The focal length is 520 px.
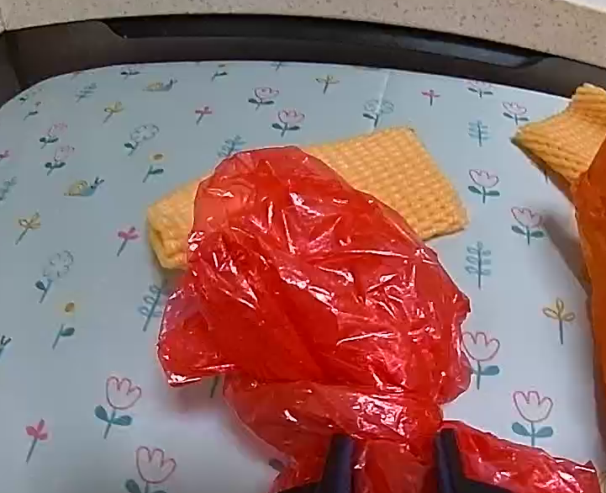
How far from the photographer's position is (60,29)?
334mm

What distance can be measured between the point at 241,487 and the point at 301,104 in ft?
0.689

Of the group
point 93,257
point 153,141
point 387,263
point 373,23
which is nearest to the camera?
point 387,263

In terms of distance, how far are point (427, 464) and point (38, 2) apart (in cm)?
37.9

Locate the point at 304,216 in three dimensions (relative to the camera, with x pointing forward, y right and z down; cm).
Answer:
(14.6, 0.0, -0.8)

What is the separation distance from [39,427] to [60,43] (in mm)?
294

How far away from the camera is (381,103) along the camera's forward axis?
11.39 inches

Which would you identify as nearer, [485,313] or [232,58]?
[485,313]

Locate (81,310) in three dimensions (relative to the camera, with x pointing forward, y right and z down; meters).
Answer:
(0.203, -0.094, 0.024)

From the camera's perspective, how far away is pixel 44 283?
0.213 metres

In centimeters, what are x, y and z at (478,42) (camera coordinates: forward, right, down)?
(29.7, 10.5, -13.2)

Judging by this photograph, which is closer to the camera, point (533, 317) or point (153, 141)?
point (533, 317)

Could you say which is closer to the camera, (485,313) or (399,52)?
(485,313)

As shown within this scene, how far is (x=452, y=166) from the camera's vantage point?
0.824 feet

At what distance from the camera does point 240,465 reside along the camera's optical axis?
158 mm

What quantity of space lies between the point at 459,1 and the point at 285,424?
26.0cm

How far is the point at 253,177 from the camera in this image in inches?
5.98

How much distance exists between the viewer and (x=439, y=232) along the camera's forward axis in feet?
0.708

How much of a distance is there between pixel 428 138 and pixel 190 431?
0.188 meters

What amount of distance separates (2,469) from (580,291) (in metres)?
0.245

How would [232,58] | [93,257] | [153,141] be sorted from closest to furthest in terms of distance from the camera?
[93,257]
[153,141]
[232,58]

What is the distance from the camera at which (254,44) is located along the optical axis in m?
0.329

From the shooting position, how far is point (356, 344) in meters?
0.128
